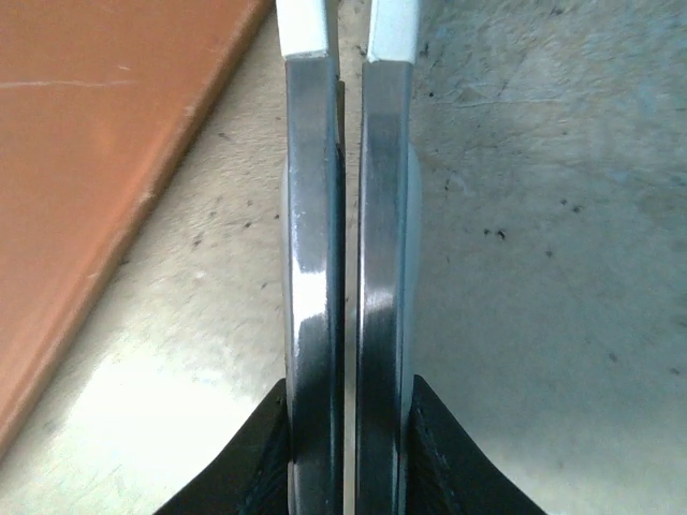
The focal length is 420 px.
depth at the spot at pixel (501, 102): 10.3cm.
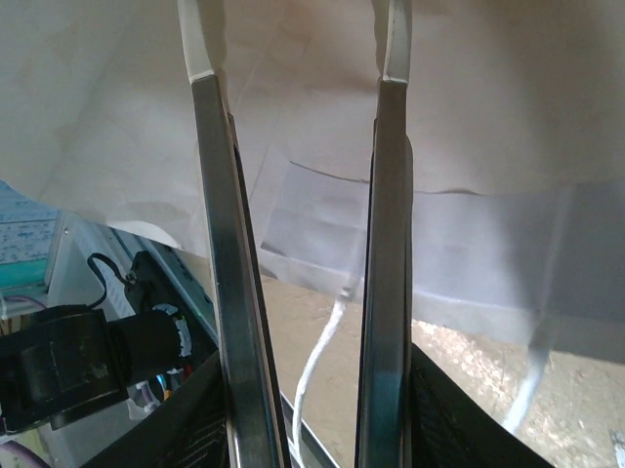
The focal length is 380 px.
depth at the spot at pixel (230, 327): 7.9cm.
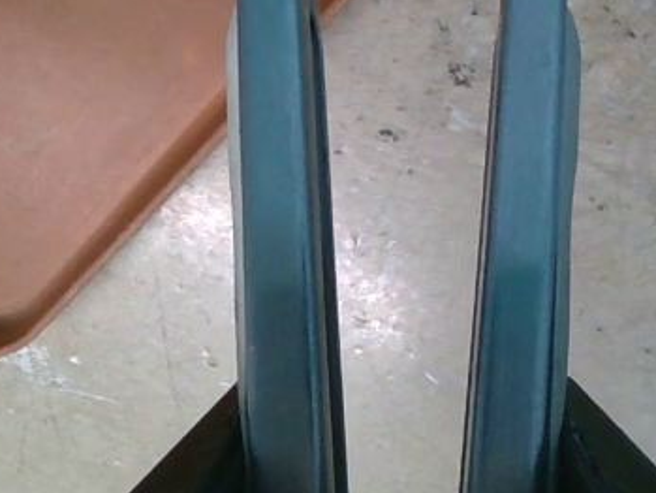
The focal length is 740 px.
depth at the spot at pixel (252, 96): 8.0cm.
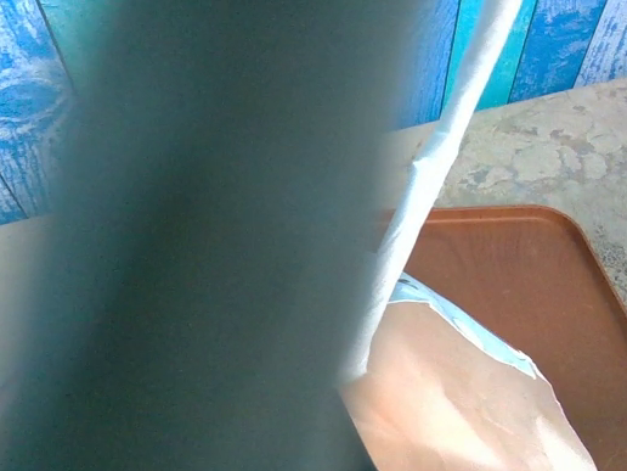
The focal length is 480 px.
depth at the spot at pixel (492, 147): 51.8cm.
